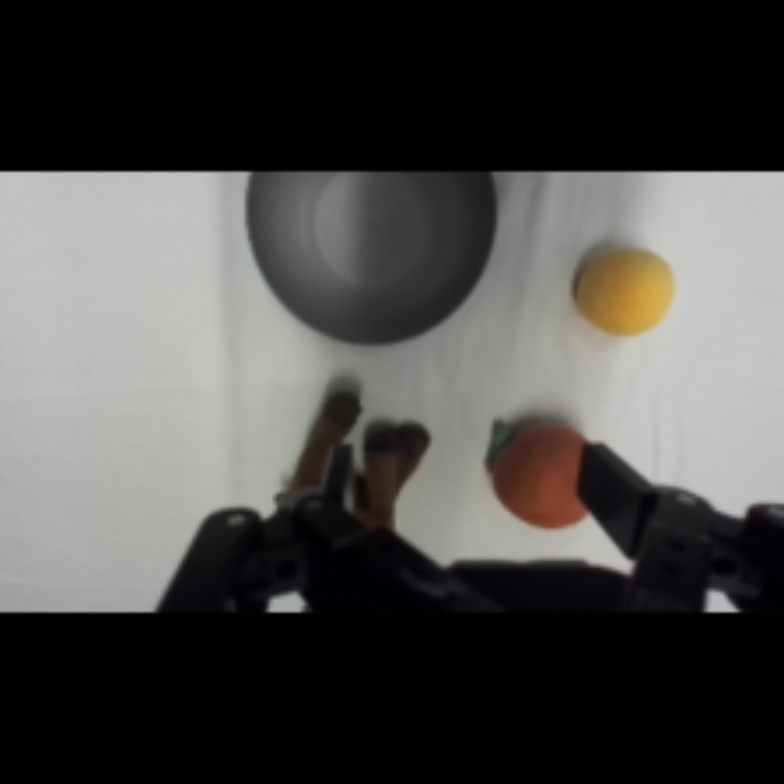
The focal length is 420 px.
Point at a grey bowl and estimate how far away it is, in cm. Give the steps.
Location: (362, 257)
Endpoints: (257, 257), (488, 257)
Size in the image = 488 - 257 = 231 px
Real size: about 18.9 cm
Depth = focal length * real size / size in the image = 420 * 18.9 / 231 = 34.4 cm
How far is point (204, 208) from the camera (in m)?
0.35
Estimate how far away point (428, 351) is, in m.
0.39
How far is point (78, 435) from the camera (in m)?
0.41
